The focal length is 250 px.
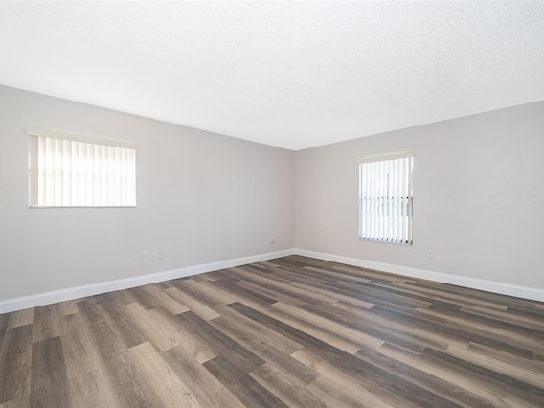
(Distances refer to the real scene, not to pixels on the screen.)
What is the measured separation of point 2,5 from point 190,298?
3.08 meters

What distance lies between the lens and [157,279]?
12.8 feet

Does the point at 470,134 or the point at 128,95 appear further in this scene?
the point at 470,134

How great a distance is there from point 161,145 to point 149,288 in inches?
85.9

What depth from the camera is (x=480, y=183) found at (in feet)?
11.8

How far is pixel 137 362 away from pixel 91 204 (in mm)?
2308

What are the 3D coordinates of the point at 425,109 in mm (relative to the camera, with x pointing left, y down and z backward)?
(-2096, -1288, -3444)

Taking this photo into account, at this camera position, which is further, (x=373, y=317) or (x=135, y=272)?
(x=135, y=272)

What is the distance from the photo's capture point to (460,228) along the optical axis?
12.3 ft

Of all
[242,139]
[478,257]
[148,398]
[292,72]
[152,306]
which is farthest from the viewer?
[242,139]

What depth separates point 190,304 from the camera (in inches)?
121

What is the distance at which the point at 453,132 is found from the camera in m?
3.81

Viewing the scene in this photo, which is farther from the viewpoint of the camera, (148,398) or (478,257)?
(478,257)

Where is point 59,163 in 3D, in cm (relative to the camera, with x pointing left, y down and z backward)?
(266, -51, -314)

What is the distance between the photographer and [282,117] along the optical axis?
377 cm

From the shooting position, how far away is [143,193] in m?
3.77

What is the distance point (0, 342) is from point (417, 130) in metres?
5.71

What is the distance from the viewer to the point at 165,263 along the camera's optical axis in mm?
4000

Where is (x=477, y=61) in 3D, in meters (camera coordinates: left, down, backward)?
(-1.84, -1.27, -2.26)

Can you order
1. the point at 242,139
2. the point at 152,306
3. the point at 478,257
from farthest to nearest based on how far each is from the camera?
1. the point at 242,139
2. the point at 478,257
3. the point at 152,306

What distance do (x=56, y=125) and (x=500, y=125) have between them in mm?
5789

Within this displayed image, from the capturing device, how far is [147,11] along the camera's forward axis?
5.53 feet

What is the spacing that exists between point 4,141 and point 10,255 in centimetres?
128
